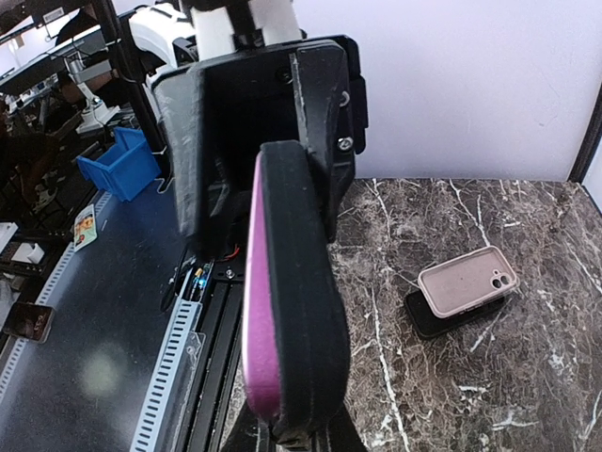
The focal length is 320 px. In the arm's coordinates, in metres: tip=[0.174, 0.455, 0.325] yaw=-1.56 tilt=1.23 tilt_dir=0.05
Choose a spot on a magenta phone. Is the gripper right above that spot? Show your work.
Magenta phone: pixel (252, 330)
Going straight down, the gripper lands at: (293, 390)
Error right in the picture ≈ -0.001 m
Error up in the picture ≈ -0.003 m
Picture right, in the arm's axes = (cos(yaw), sin(yaw)) = (cos(-1.56), sin(-1.56)) = (0.011, -1.000)
Picture up, in the arm's axes = (-sin(yaw), cos(yaw)) = (1.000, 0.011)
Move = error right × picture right + error up × picture up = -0.001 × (0.011, -1.000) + (-0.003) × (1.000, 0.011) = (-0.003, 0.001) m
New position = tip + move = (0.174, 0.455) + (-0.003, 0.001) = (0.171, 0.456) m
Distance to move = √((-0.003)² + 0.001²) = 0.003 m
Lined up (within 0.02 m)? 0.003 < 0.02, so yes
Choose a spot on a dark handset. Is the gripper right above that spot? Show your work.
Dark handset: pixel (419, 315)
Going straight down, the gripper lands at: (293, 390)
Error right in the picture ≈ 0.142 m
Error up in the picture ≈ 0.174 m
Picture right, in the arm's axes = (cos(yaw), sin(yaw)) = (cos(-1.56), sin(-1.56)) = (0.011, -1.000)
Picture up, in the arm's axes = (-sin(yaw), cos(yaw)) = (1.000, 0.011)
Move = error right × picture right + error up × picture up = 0.142 × (0.011, -1.000) + 0.174 × (1.000, 0.011) = (0.176, -0.140) m
New position = tip + move = (0.174, 0.455) + (0.176, -0.140) = (0.350, 0.315) m
Distance to move = √(0.176² + (-0.140)²) = 0.225 m
Lined up (within 0.02 m)? 0.225 ≥ 0.02, so no
